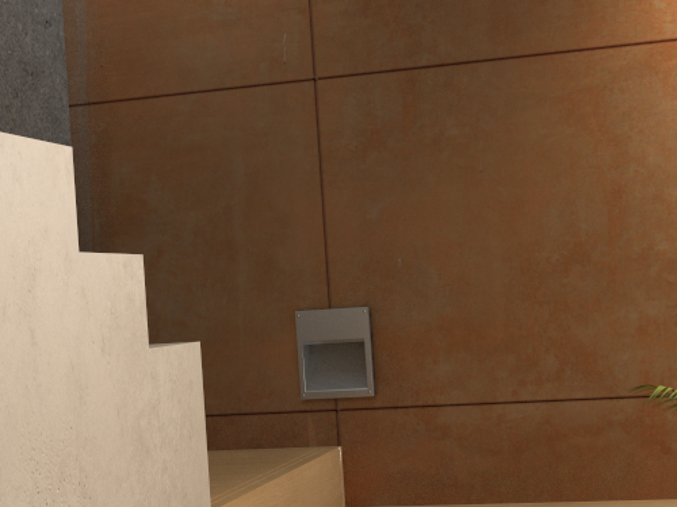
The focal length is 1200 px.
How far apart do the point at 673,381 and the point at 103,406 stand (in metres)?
1.74

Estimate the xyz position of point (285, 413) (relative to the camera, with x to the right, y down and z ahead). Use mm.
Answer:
(-157, 472, 3545)

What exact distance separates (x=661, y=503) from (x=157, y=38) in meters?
2.00

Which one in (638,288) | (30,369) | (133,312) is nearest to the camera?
(30,369)

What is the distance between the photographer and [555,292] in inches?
131

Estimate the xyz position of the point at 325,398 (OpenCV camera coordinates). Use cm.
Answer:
(-4, 42, 349)

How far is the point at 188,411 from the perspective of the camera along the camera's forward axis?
247 cm

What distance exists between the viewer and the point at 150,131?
368 cm

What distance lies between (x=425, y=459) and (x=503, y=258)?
617 millimetres

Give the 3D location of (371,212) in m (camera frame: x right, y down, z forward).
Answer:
(0.10, -0.12, 3.48)

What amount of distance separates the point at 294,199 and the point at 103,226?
62cm

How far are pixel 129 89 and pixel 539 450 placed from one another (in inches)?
64.4

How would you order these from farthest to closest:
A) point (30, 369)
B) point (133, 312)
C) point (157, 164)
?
1. point (157, 164)
2. point (133, 312)
3. point (30, 369)

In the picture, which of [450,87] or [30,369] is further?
[450,87]

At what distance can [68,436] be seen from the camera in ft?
6.53

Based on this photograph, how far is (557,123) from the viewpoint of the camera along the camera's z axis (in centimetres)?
334

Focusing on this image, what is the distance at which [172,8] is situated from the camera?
12.0 ft

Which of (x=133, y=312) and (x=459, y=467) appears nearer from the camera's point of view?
(x=133, y=312)

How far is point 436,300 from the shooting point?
3425 millimetres

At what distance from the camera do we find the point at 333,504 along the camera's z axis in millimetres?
3379

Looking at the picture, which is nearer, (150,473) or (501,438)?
(150,473)

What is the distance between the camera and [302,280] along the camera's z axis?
3539 millimetres

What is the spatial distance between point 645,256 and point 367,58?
976 mm
